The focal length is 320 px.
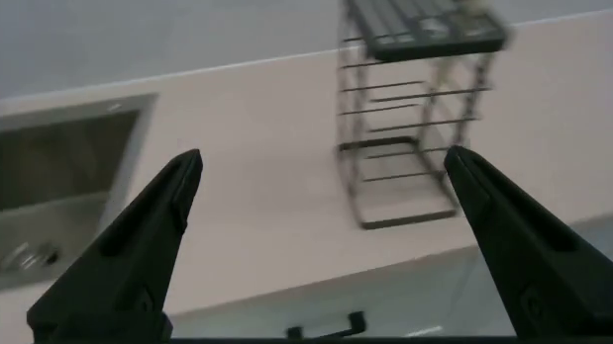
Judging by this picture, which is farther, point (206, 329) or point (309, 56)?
point (309, 56)

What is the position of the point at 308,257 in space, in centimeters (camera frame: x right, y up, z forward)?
(0.1, -8.5, 32.0)

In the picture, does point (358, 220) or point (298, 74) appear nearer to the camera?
point (358, 220)

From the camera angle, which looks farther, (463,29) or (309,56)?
(309,56)

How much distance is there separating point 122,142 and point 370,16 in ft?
1.361

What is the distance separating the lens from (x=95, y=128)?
53.0 cm

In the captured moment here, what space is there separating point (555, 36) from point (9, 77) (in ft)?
3.765

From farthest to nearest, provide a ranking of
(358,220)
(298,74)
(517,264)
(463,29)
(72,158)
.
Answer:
(298,74) → (72,158) → (358,220) → (463,29) → (517,264)

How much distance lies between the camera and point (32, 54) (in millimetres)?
584

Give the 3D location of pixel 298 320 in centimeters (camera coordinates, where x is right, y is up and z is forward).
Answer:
(-0.9, -16.8, 36.1)

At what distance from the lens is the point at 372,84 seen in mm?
605

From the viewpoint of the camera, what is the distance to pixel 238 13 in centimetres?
69.0

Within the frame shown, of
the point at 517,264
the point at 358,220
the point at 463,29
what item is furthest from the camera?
the point at 358,220

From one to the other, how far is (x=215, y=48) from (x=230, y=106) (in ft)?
0.718

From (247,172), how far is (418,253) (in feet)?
0.752

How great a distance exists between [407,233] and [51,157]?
0.584 meters

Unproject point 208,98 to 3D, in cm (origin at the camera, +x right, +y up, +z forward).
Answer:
(-18.0, 13.4, 59.5)

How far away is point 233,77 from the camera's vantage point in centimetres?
66.0

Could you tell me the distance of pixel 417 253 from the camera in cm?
32.3

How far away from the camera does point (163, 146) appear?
18.99 inches

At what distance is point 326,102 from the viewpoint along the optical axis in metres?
0.558

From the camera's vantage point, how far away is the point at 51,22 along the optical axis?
1.874ft

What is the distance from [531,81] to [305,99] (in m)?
0.406
